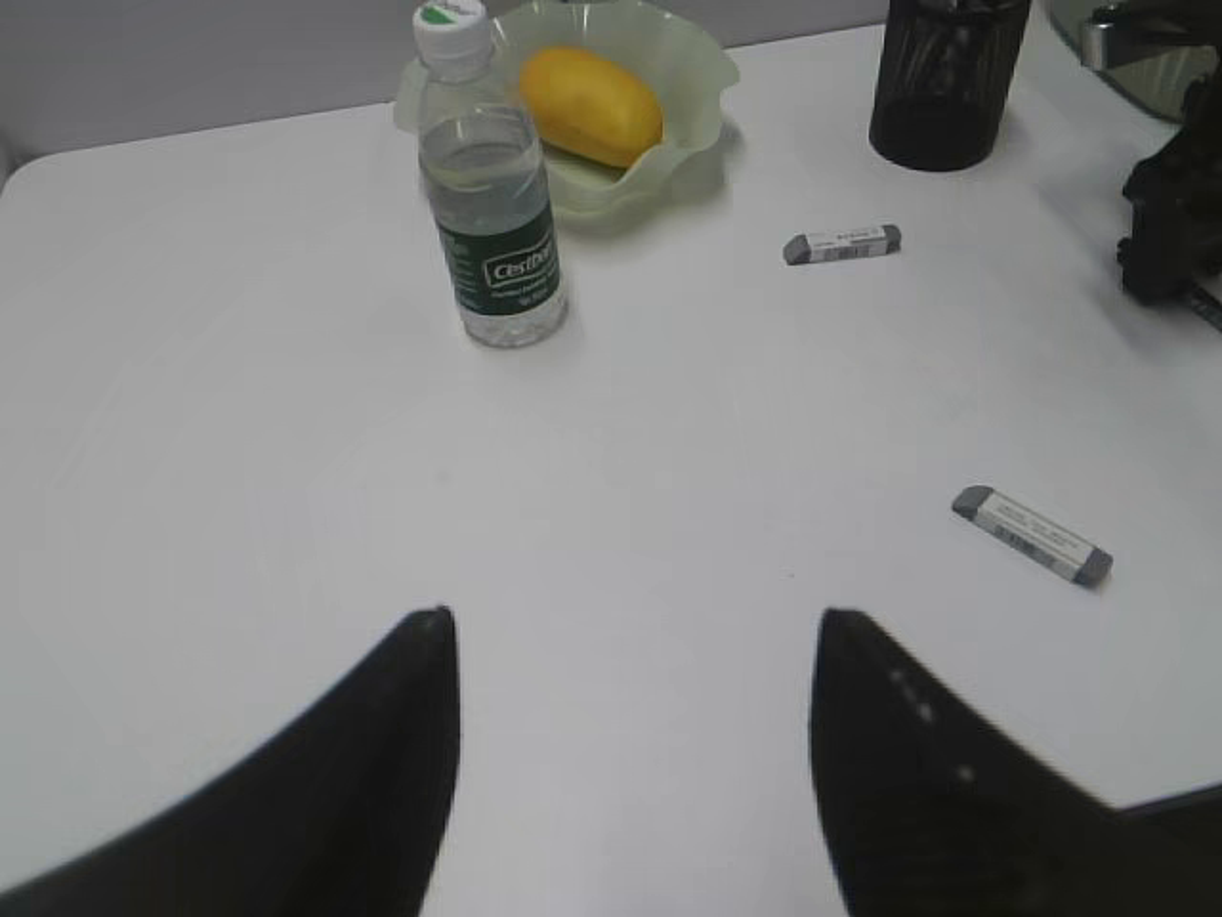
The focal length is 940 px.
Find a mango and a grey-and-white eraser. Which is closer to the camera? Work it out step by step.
Mango: pixel (592, 106), depth ~ 57.8 cm
Grey-and-white eraser: pixel (1007, 520), depth ~ 40.6 cm
Compare the depths: 40.6 < 57.8
Answer: grey-and-white eraser
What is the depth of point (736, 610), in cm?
39.5
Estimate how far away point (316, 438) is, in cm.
47.3
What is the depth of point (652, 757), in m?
0.357
